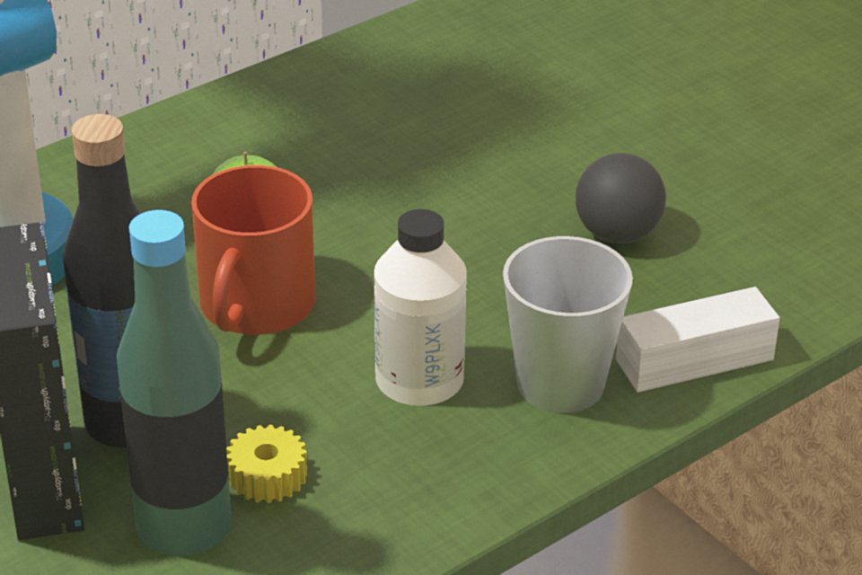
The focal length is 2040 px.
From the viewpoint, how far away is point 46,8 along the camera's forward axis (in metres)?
1.357

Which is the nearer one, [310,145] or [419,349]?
[419,349]

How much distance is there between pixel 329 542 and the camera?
126.9 centimetres

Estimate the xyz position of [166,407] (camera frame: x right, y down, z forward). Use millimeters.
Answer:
(-153, 69, 1182)

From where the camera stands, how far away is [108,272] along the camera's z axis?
4.090 feet

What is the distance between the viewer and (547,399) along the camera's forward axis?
135.8 centimetres

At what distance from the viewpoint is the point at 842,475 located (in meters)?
2.097

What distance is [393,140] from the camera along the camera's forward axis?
5.300 ft

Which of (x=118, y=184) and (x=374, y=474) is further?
(x=374, y=474)

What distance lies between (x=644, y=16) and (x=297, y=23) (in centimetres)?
121.3

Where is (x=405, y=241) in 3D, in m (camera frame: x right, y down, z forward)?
(-0.016, -0.030, 1.307)

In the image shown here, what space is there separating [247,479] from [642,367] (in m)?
0.278

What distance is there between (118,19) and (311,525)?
5.077 feet

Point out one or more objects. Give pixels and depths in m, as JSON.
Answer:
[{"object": "cup", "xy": [565, 342], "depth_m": 1.315}, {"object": "bottle", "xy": [419, 314], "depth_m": 1.320}]

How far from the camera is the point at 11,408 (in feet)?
3.939

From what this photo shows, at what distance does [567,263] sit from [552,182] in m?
0.213

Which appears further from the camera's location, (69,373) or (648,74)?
(648,74)

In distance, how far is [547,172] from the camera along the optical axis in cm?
158.4
